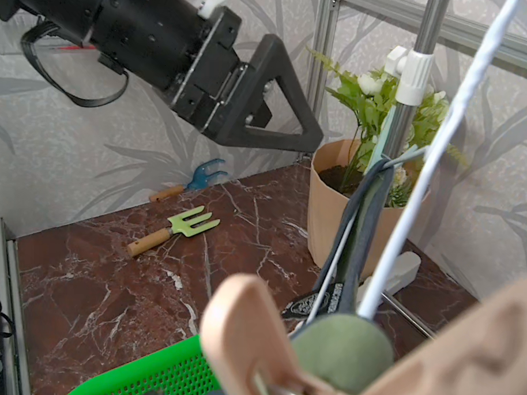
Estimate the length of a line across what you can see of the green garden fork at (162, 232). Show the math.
True span ≈ 18.1 cm
Opposite edges: (126, 246), (211, 215)
Span in the image = √((211 − 126)² + (246 − 215)²) = 90 px
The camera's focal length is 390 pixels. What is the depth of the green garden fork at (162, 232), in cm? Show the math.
Depth = focal length × true span ÷ span in the image = 390 × 18.1 ÷ 90 = 78.4 cm
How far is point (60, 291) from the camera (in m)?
0.64
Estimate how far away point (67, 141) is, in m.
0.75
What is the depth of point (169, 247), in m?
0.74
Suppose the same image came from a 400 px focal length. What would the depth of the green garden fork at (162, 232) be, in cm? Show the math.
Depth = focal length × true span ÷ span in the image = 400 × 18.1 ÷ 90 = 80.4 cm
